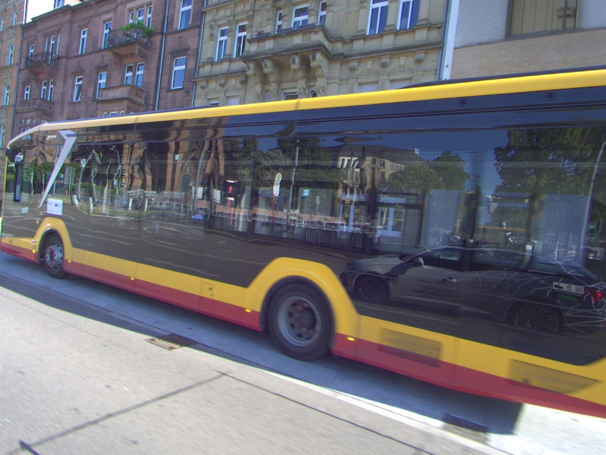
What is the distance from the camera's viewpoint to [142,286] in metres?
6.04

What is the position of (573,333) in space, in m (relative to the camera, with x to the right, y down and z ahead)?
(2.25, 0.85, 3.20)

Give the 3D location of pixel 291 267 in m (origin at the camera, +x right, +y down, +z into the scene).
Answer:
(-0.15, 0.49, 4.69)

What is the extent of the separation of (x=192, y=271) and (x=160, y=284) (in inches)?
30.0

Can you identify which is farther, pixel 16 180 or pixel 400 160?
pixel 16 180

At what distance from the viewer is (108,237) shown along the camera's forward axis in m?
6.53

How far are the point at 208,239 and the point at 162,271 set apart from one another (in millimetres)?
1068

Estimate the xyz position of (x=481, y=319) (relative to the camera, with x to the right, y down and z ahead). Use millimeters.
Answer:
(1696, 841, 3604)

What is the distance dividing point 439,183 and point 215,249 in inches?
137

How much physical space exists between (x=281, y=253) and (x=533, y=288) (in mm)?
2696

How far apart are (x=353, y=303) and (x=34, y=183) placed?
311 inches

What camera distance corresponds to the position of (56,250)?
7506 millimetres

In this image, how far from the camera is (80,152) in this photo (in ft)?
23.5

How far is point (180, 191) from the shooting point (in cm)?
923

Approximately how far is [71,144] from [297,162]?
17.0 ft

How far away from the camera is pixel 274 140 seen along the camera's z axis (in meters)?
4.86

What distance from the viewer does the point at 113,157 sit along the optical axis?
6.73m

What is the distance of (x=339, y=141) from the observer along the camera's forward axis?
4.30 m

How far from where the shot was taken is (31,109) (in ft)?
91.6

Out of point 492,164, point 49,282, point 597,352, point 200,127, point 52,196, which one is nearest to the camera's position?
point 597,352

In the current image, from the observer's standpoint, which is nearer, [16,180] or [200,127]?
[200,127]

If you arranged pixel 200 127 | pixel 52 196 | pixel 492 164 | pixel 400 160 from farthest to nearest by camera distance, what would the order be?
pixel 52 196 > pixel 200 127 > pixel 400 160 > pixel 492 164

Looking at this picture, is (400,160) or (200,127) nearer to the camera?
(400,160)
